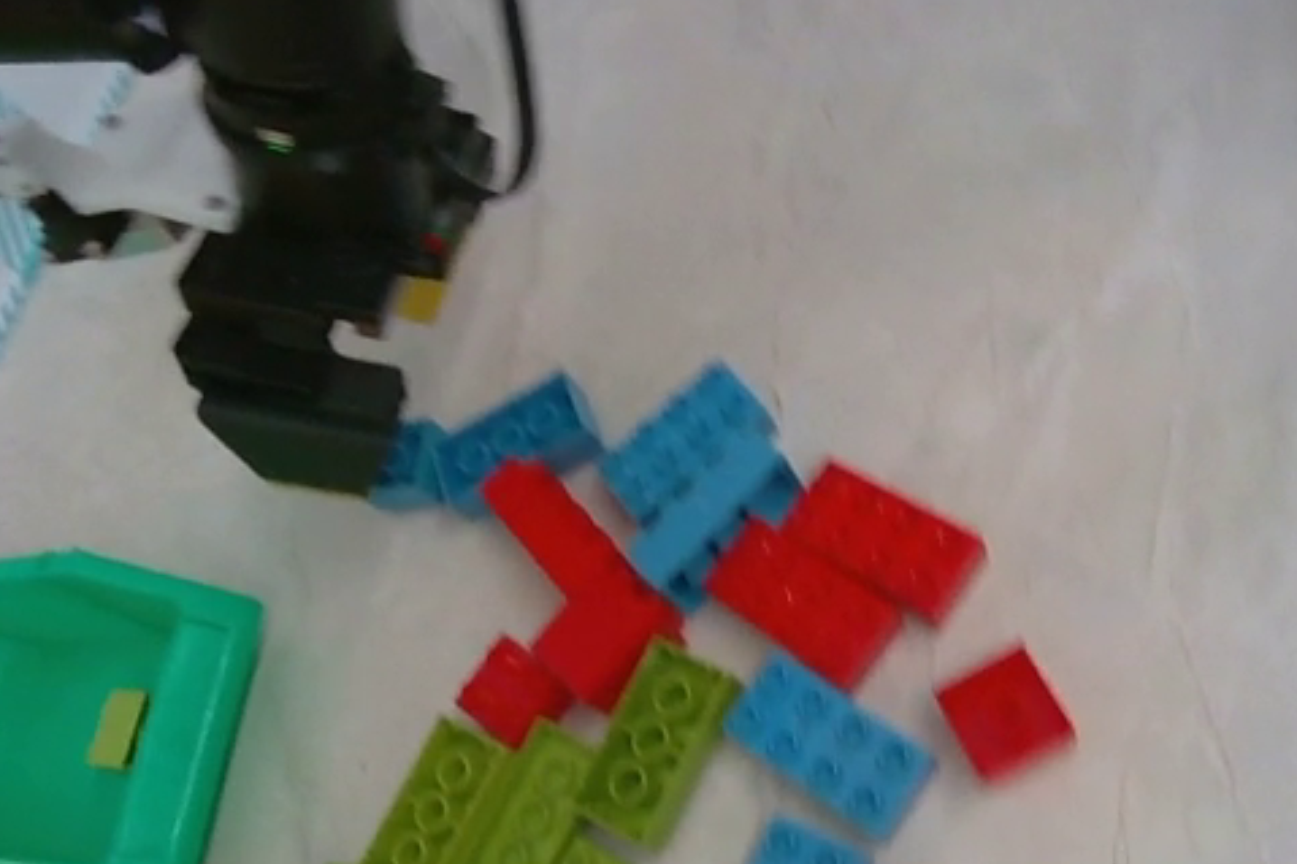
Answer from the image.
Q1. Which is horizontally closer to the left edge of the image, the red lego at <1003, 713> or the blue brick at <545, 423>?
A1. The blue brick

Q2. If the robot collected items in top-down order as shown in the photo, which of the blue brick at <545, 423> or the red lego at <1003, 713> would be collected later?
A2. The red lego

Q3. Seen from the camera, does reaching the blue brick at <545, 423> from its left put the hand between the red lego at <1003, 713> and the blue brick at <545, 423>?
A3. No

